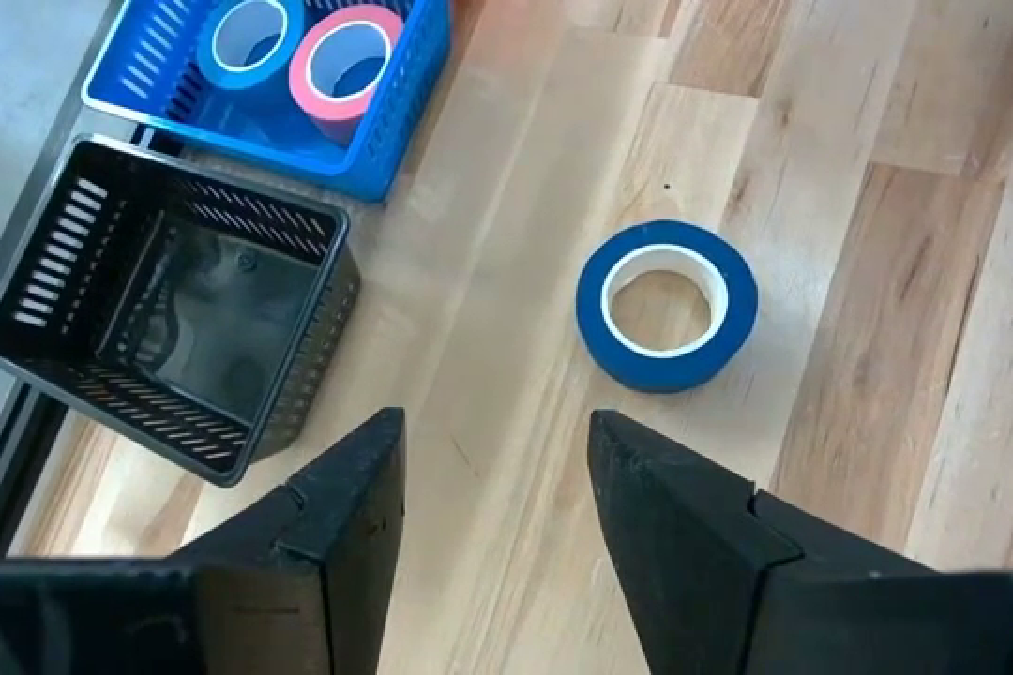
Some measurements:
Looking at the blue tape roll at x=666, y=244 and the pink tape roll at x=353, y=36, what sits nearer the lens is the blue tape roll.
The blue tape roll at x=666, y=244 has a width of 62 millimeters.
The image puts the blue basket at x=149, y=87 at a depth of 301 millimeters.
